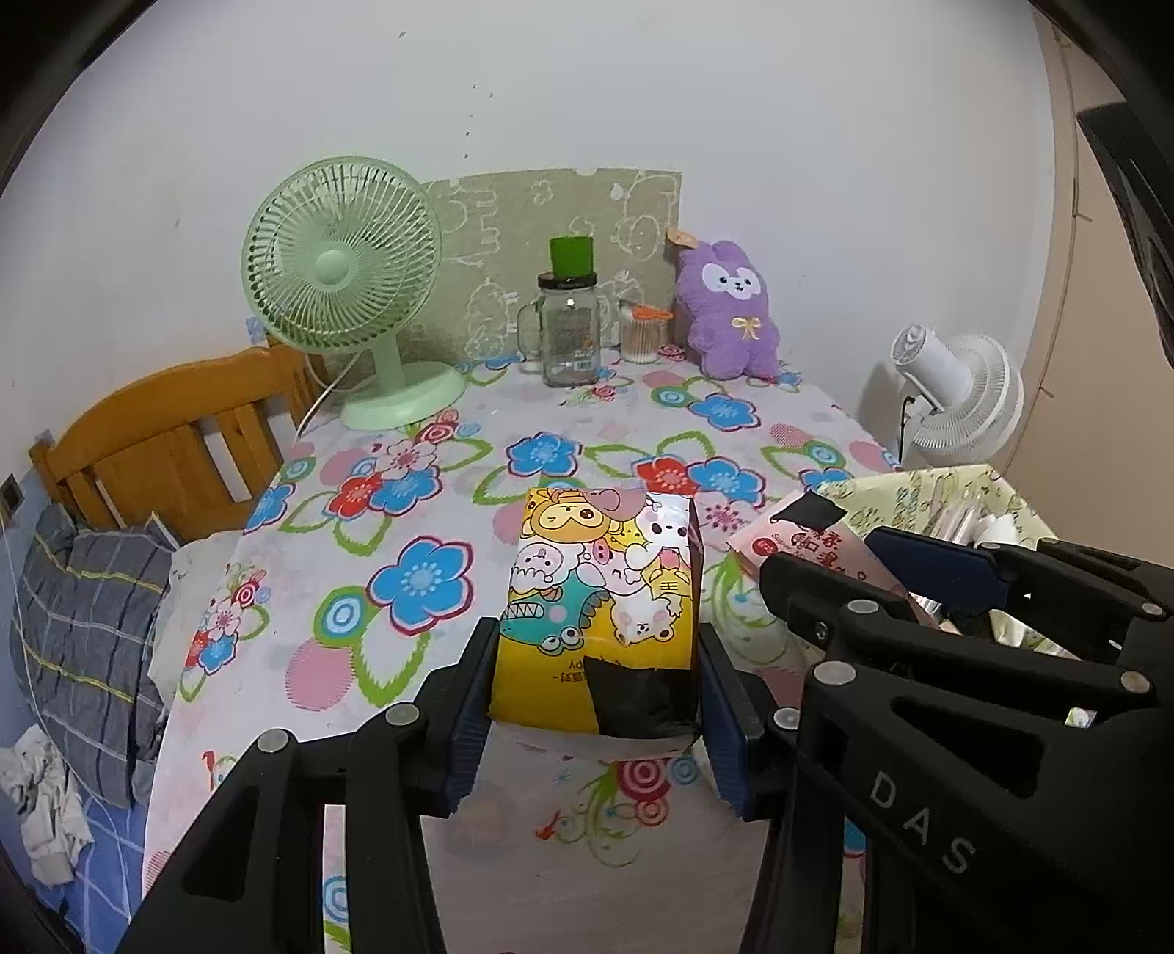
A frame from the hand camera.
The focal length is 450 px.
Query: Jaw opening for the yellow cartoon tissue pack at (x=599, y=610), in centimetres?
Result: 4.6 cm.
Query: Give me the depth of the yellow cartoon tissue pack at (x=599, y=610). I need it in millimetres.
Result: 107 mm.
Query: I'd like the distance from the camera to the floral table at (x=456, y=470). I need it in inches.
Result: 16.6 in.
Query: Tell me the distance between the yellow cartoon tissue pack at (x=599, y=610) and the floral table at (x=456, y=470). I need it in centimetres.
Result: 34.7 cm.
